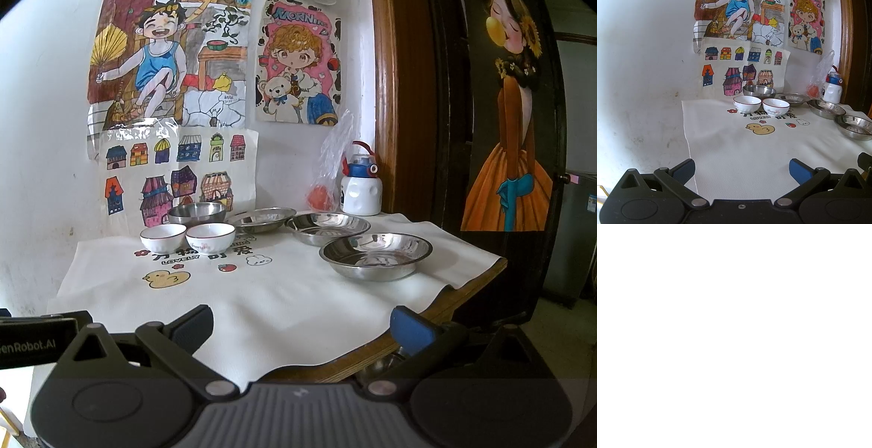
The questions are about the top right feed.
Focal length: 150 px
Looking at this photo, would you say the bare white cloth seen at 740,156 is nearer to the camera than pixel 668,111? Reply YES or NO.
YES.
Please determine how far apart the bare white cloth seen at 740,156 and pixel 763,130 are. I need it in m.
~0.120 m
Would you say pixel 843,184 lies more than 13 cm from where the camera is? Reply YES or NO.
NO.
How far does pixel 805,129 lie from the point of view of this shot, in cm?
About 37.0 cm from the camera.
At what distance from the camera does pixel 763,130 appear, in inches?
Somewhere near 14.0 in.
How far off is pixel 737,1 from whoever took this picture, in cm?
Roughly 44.1 cm.
